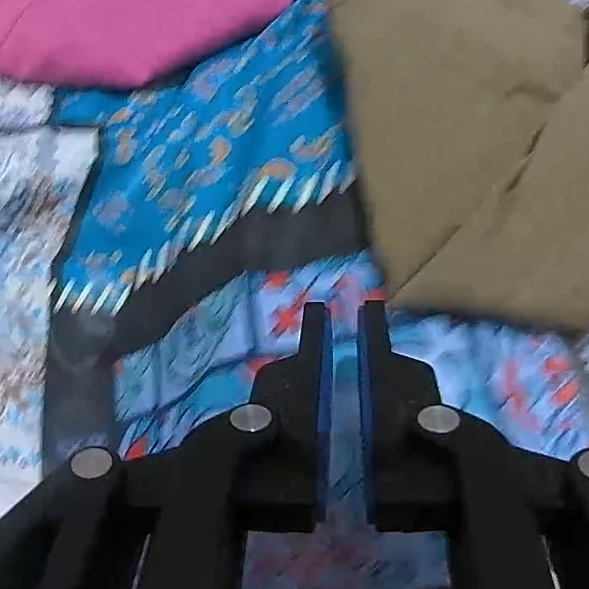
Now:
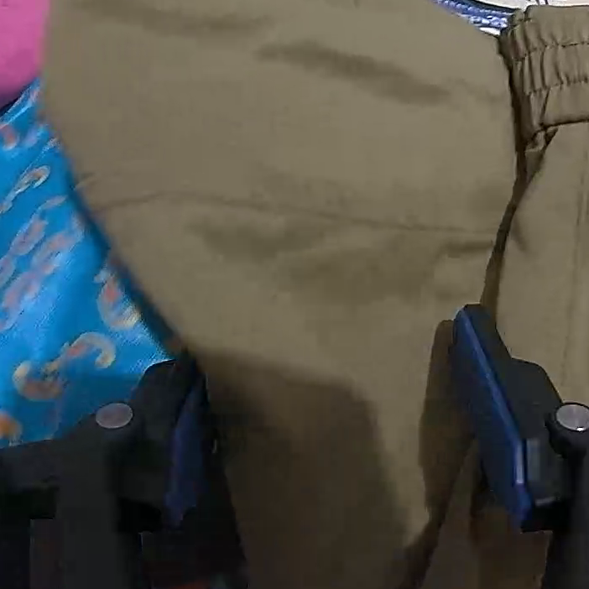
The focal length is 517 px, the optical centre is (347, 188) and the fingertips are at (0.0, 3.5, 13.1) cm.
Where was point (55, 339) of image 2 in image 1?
[307, 152]
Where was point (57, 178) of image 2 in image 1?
[313, 59]
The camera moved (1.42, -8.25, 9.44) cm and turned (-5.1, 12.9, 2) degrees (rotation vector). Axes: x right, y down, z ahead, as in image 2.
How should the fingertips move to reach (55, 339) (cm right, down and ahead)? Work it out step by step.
Match in image 1: (307, 152)
Lens distortion: too large to triangulate
Depth: about 11.1 cm
Right of the camera: about -7.3 cm
Down from the camera: about 3.8 cm
Offset = (right, down, depth) - fingertips = (-7.3, 3.8, 11.1) - (0.0, 3.5, 13.1) = (-7.3, 0.3, -2.0) cm
Between the fingers? no
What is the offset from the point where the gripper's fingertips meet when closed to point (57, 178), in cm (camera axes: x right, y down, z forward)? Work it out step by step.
Match in image 1: (313, 59)
Lens distortion: large, but it has little effect on this depth
Without the rotation = (313, 59) rotated by (5.1, -12.9, -2) degrees = (184, 5)
Shift in y = 5 - 178 = -173 px
Pixels from centre = 5 - 188 = -183 px
Depth = (focal length * move down - pixels from centre * move ahead) / shift = (517 * (-8.25) - (-183) * 9.44) / (-173) = (-4265.25 - (-1727.52)) / (-173) = -2537.73 / (-173) = 14.7 cm
Right of the camera: about -9.3 cm
Down from the camera: about -0.3 cm
Offset = (right, down, depth) - fingertips = (-9.3, -0.3, 14.7) - (0.0, 3.5, 13.1) = (-9.3, -3.8, 1.6) cm
Between the fingers? no
